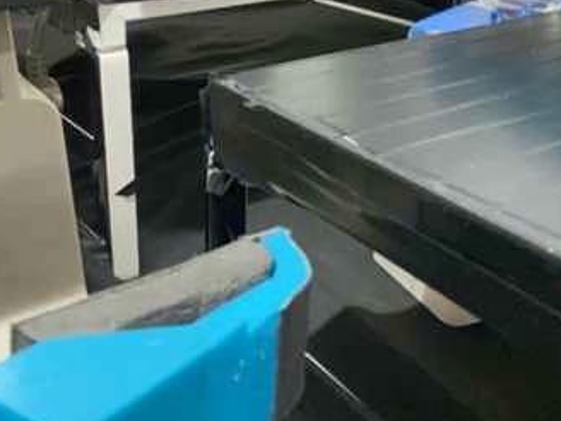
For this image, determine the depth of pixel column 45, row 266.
34.8 centimeters.
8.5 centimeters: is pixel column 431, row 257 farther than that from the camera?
Yes.
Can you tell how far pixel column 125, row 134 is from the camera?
36.7 centimeters.
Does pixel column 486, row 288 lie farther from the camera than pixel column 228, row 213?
No.
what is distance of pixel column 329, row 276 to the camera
42.9 centimeters.
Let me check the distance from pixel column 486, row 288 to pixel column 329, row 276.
25.8 centimeters.
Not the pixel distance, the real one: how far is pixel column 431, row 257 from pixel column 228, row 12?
76.7 centimeters.
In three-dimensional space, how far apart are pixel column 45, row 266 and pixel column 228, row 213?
12.8 centimeters.
